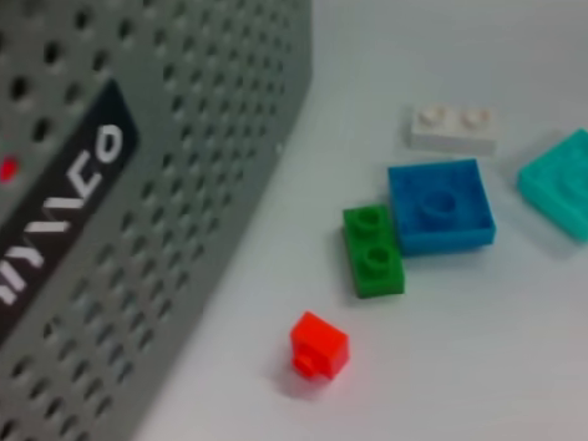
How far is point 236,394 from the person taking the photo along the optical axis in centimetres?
23.8

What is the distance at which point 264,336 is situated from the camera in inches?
9.78

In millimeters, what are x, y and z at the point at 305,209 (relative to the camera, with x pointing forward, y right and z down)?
(278, 4, -4)

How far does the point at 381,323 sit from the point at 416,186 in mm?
53

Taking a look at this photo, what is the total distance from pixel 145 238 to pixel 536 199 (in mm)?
146

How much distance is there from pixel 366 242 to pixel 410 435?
2.53 inches

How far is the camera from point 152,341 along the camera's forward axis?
0.685 ft

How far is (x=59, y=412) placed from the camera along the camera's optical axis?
0.574 feet

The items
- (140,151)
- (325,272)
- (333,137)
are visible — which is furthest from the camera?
(333,137)

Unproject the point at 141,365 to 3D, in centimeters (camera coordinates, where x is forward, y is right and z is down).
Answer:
(20.6, -4.1, 3.9)

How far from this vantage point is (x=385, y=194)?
11.00 inches

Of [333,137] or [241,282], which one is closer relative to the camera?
[241,282]

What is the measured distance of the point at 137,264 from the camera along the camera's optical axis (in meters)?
0.188

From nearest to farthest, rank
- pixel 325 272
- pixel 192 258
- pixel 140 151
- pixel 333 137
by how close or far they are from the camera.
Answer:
pixel 140 151 < pixel 192 258 < pixel 325 272 < pixel 333 137

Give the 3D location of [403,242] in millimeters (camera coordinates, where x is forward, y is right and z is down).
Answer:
(254, 36, 7)

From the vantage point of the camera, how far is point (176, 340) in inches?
8.87

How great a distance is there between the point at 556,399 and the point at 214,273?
0.109 m

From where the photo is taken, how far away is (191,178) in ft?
0.664

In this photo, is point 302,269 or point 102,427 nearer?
point 102,427

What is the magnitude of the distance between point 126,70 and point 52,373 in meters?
0.068

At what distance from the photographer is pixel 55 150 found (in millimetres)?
145

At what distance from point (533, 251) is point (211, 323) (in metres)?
0.111

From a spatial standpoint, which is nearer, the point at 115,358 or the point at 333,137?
the point at 115,358
